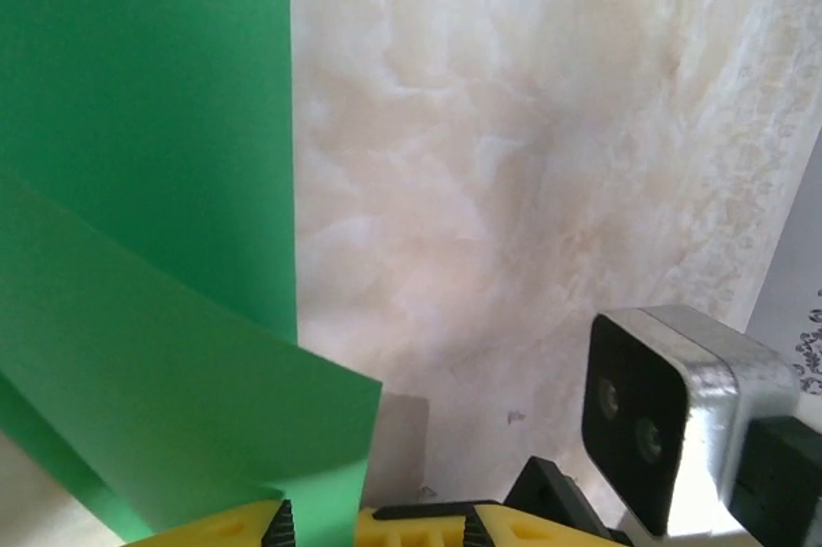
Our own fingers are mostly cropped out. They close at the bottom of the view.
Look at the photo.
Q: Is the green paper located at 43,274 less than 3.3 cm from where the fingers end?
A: No.
